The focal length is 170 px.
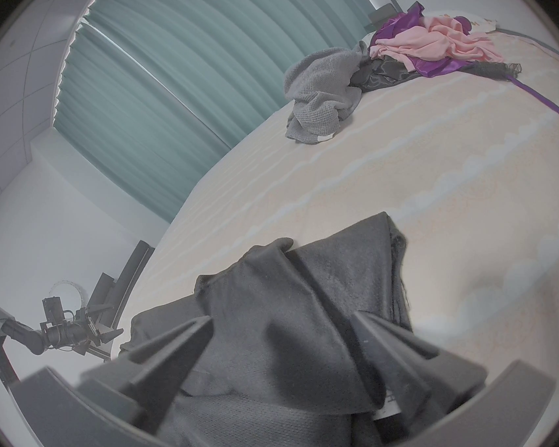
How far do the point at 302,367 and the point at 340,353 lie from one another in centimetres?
2.5

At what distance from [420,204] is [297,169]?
0.175 metres

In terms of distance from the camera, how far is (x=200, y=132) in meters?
1.404

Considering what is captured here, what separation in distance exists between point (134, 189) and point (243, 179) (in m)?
2.493

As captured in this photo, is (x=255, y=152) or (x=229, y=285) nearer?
(x=229, y=285)

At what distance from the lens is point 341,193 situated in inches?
6.11

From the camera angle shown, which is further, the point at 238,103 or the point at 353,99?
the point at 238,103

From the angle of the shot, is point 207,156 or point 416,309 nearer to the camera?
point 416,309

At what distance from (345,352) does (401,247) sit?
0.068m

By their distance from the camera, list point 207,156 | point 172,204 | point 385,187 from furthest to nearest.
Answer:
point 172,204 → point 207,156 → point 385,187

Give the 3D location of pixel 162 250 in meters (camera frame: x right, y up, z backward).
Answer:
(-0.493, -0.109, -0.619)

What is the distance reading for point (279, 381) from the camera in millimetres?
78

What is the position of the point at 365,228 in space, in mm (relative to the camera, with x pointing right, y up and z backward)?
(58, -3, -106)

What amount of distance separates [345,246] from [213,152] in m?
1.751

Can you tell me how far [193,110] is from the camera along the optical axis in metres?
1.242

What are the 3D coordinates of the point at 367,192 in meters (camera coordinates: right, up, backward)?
(0.075, 0.027, -0.135)

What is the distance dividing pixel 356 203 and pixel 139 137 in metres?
2.257

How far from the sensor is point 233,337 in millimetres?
122

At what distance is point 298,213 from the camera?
17.8cm

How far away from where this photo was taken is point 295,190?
8.29 inches

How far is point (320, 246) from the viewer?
122mm

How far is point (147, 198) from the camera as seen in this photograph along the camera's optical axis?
2.067 metres

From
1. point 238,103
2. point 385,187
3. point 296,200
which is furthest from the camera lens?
point 238,103
